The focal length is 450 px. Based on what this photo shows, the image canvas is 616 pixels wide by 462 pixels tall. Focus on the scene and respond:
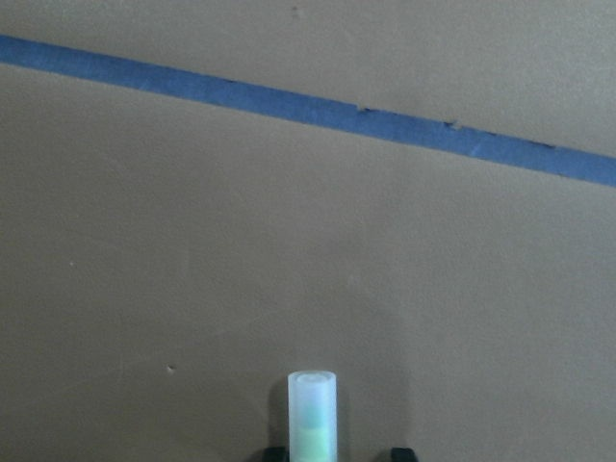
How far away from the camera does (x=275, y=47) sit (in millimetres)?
156

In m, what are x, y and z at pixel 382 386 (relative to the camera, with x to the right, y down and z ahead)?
(0.025, 0.052, 0.152)

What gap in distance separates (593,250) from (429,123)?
0.071m

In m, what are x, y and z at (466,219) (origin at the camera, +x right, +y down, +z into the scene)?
(0.054, -0.005, 0.154)

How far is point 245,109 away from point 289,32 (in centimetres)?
3.1

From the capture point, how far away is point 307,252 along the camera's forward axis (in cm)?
15.4

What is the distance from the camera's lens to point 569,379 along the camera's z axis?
0.151 metres

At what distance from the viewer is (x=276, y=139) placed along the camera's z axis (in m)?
0.155

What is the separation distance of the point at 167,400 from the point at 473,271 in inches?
4.45

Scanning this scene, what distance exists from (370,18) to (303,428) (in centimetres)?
14.0

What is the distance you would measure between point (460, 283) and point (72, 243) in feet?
0.441

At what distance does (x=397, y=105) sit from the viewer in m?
0.155

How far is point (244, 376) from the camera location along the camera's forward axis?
0.501 feet

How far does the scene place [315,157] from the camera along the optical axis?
155mm

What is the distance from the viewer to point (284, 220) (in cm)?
15.4

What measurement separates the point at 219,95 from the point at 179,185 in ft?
0.113

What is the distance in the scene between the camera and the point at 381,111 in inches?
6.12

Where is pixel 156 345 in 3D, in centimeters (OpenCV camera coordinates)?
(-5.2, 3.8, 15.3)
